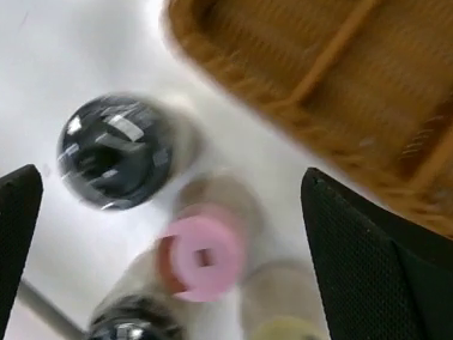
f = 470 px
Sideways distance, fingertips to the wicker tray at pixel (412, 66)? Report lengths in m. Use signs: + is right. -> +0.161
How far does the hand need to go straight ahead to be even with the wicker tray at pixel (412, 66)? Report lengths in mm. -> 155
